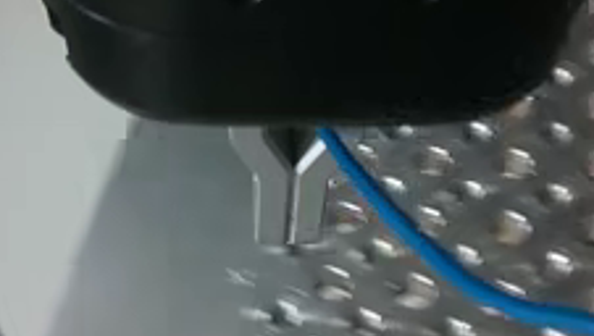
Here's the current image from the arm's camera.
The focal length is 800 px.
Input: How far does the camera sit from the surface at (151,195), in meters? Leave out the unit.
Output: 0.226
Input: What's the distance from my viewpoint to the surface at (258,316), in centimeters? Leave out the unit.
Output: 19.6
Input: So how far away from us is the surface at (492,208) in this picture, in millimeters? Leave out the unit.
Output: 205
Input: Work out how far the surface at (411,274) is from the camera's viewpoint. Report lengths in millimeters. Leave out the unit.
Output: 197
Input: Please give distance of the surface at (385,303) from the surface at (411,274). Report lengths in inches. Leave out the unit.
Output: 0.4
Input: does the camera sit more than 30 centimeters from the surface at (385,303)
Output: no
